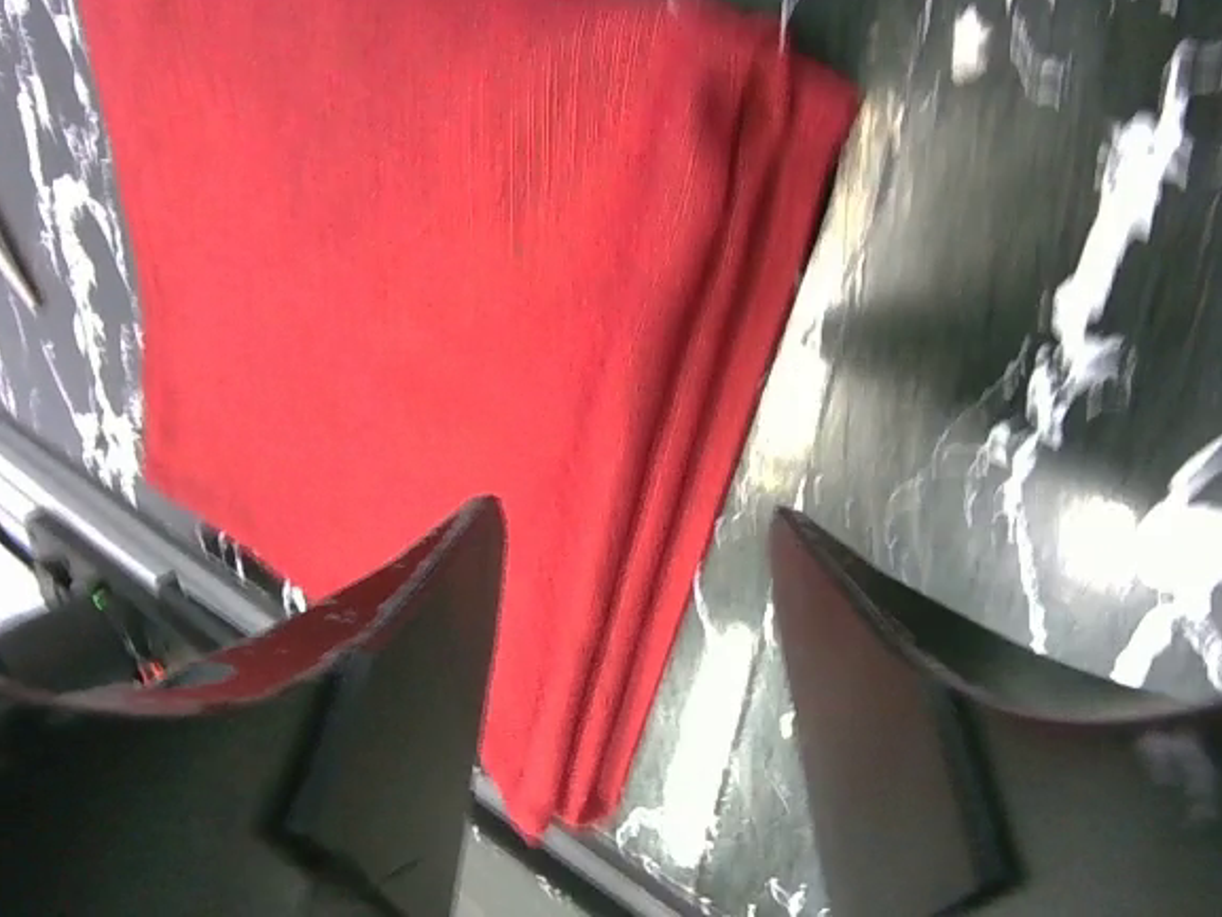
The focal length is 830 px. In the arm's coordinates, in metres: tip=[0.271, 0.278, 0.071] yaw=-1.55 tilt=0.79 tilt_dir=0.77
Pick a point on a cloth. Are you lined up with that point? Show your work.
Cloth: at (418, 219)
Where the gripper would land if it went straight down: (775, 432)
Gap right in the picture ~ -0.104 m
Gap up in the picture ~ 0.046 m
Picture right, in the arm's axes = (cos(yaw), sin(yaw)) = (cos(-1.55), sin(-1.55)) = (0.021, -1.000)
Picture up, in the arm's axes = (-sin(yaw), cos(yaw)) = (1.000, 0.021)
Move = gap right * picture right + gap up * picture up = -0.104 * (0.021, -1.000) + 0.046 * (1.000, 0.021) = (0.044, 0.105) m
Goal = tip + move = (0.271, 0.278) + (0.044, 0.105) = (0.315, 0.383) m
Length of the move = sqrt(0.044**2 + 0.105**2) = 0.114 m
Lined up (within 0.02 m)? 0.114 >= 0.02, so no
